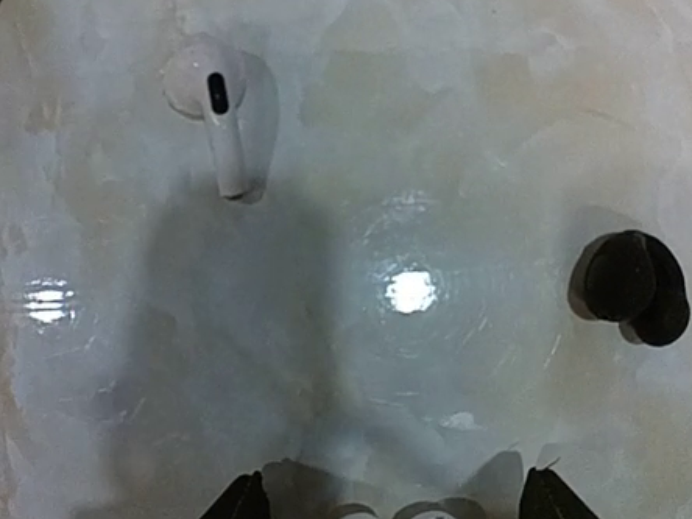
Straight-line distance, the white stemmed earbud @ (218,114) to the black bud @ (631,287): 8.5 centimetres.
The estimated depth of the surface at (446,212) from the camera is 10.6 centimetres.
Taking depth into account, the surface at (533,278) and the surface at (359,396) are 4.3 centimetres apart.
The image puts the black bud @ (631,287) at a depth of 9.4 centimetres.
A straight line from the surface at (458,270) to the surface at (98,208) would be 7.6 centimetres long.
Between the surface at (670,108) and the surface at (446,212), the distance is 6.5 centimetres.
As far as I can tell, the white stemmed earbud @ (218,114) is 9.2 centimetres from the camera.
